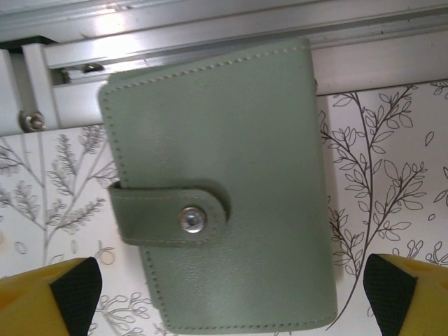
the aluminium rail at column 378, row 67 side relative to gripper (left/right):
right
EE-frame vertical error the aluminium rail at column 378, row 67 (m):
up: 0.061
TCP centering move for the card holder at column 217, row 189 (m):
left: 0.005; up: 0.023
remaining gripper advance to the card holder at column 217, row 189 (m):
0.015
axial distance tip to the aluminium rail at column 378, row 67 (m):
0.041
